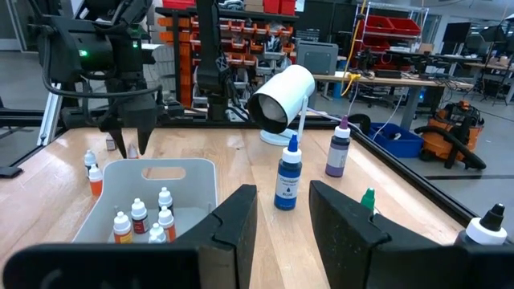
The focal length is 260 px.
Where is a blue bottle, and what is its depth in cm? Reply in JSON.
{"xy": [290, 163], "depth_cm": 35.5}
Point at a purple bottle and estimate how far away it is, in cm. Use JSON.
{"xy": [340, 143], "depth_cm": 45.5}
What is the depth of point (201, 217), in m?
0.353
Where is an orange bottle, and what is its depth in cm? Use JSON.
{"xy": [95, 172], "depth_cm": 37.4}
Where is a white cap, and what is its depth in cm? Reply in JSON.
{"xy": [122, 223], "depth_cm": 28.8}
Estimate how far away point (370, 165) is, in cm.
53.3
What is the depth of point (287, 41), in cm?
200.7
